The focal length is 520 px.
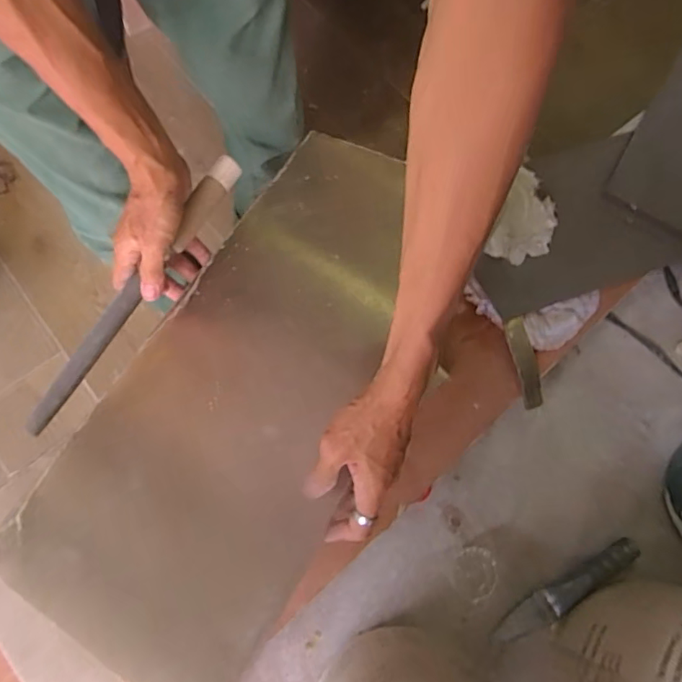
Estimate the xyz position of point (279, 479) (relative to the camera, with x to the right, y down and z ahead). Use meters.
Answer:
(-0.053, 0.119, 0.452)

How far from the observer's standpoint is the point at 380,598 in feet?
2.036

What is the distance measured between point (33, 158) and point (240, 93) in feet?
0.792

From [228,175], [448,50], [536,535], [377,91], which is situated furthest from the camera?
[377,91]

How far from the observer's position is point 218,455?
1.518ft

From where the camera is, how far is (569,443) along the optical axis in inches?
27.51

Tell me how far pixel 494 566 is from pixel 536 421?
196mm

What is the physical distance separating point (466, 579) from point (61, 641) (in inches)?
17.44

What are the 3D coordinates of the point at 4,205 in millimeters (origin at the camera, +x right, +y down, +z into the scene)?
(-771, -310, 1198)

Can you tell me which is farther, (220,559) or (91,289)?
(91,289)

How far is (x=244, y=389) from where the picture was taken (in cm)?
48.8

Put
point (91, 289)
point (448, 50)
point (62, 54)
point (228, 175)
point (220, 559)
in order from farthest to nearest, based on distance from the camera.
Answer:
point (91, 289)
point (228, 175)
point (220, 559)
point (62, 54)
point (448, 50)

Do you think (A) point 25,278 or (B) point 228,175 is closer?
(B) point 228,175

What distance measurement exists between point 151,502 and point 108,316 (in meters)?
0.178

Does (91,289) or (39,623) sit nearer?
(39,623)

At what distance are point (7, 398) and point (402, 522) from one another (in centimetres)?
81.7

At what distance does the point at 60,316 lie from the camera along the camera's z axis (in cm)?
108.8

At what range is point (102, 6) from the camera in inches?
16.86

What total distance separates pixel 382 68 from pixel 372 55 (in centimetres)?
4.6

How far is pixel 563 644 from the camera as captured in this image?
1.953ft

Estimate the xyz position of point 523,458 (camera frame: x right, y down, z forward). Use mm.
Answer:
(240, 155, 687)

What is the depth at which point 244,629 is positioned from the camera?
1.305 ft

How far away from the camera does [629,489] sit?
684 millimetres
